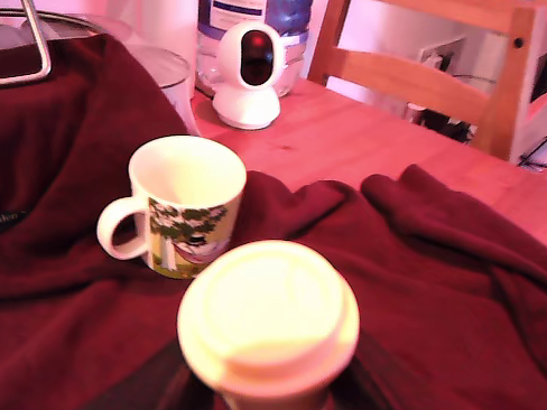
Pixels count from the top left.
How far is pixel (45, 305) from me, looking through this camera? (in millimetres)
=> approx. 339 millimetres
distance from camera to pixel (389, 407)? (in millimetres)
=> approx. 81 millimetres
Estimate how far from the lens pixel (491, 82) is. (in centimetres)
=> approx. 143.4 centimetres
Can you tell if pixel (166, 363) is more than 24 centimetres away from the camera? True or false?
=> false
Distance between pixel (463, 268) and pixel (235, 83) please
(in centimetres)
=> approx. 32.5 centimetres
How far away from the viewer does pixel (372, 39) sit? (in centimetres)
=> approx. 109.1 centimetres
